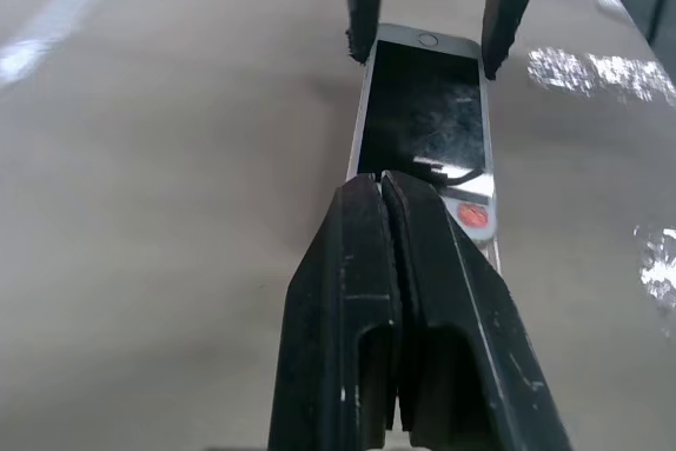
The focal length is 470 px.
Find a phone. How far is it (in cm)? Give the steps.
Pixel: (422, 124)
Edges: (357, 120), (490, 145)
Apparent span = sqrt((490 - 357)^2 + (145 - 120)^2) = 135 px
True span ≈ 5.6 cm
Distance from the camera = focal length * true span / apparent span = 470 * 5.6 / 135 = 19.5 cm
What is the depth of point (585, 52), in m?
0.31
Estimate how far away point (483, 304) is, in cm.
6.1
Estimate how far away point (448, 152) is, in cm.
18.8
